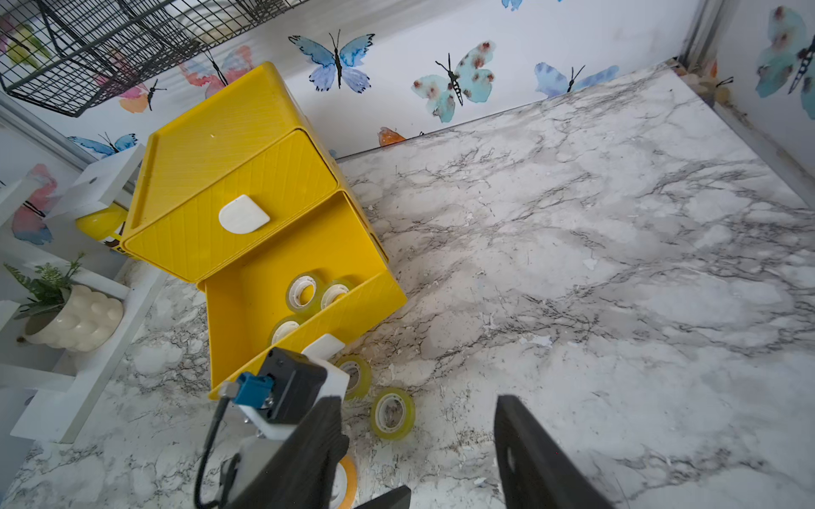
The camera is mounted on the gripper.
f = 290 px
am i left of the marble @ (601,246) Answer: Yes
How far off is the marble @ (601,246) from whoever took this picture (cm)? Answer in a sentence. Answer: Relative to the camera, the marble @ (601,246) sits at a depth of 34.3 centimeters.
